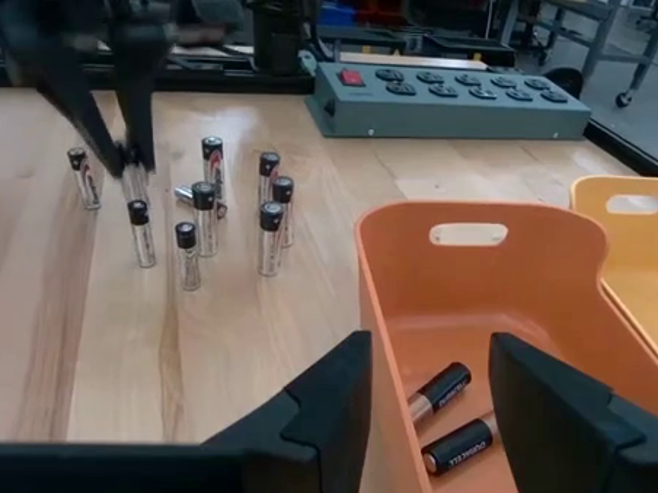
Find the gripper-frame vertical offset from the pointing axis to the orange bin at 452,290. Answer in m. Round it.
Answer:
Down: 0.06 m
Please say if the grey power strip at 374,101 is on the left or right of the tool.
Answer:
Left
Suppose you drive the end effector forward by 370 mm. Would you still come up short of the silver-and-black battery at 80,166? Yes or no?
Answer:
No
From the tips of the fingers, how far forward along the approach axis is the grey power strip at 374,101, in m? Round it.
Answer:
About 0.40 m
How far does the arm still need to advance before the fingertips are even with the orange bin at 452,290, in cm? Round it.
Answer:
About 16 cm
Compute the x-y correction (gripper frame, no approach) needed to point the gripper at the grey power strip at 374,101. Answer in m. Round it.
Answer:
Left: 0.03 m / up: 0.04 m
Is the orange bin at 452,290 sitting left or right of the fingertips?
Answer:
Right
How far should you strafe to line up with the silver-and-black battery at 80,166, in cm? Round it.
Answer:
Left: 21 cm
